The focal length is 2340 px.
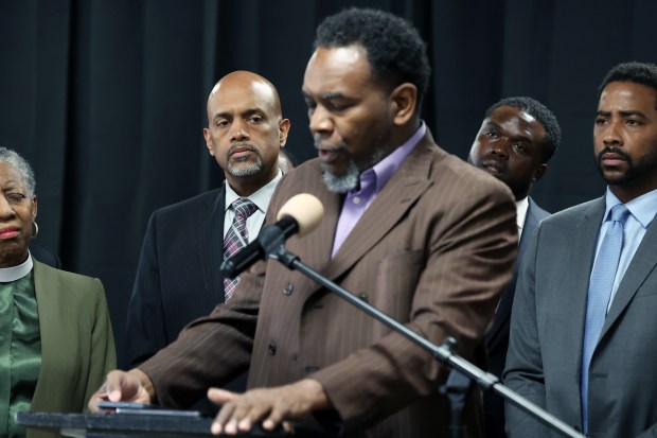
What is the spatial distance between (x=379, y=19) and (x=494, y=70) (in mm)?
4458

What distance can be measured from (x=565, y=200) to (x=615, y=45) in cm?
63

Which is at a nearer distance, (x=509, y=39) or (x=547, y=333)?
(x=547, y=333)

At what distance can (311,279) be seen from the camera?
4.78 meters

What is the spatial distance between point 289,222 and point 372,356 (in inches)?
12.0

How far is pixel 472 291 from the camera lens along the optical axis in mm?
4644

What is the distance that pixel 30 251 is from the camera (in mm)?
8787

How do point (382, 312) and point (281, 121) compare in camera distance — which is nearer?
point (382, 312)

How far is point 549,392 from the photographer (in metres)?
6.46

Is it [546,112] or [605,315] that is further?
[546,112]

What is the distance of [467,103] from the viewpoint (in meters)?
9.39

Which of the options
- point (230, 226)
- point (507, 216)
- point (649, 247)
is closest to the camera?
point (507, 216)

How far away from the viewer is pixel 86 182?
9877mm

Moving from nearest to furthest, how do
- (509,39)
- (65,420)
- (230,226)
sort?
(65,420)
(230,226)
(509,39)

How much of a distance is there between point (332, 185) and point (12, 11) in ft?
17.1

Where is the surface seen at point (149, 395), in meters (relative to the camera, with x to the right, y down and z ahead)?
(-0.37, 0.36, 4.83)

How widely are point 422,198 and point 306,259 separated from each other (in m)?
0.29

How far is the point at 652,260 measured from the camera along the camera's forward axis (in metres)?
6.37

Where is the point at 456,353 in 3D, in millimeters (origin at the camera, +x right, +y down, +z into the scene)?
(243, 256, 4449)

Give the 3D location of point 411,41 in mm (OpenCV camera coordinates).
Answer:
(178, -378, 4999)

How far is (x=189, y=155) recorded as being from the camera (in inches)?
386

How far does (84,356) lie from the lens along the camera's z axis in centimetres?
764

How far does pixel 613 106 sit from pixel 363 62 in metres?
2.15
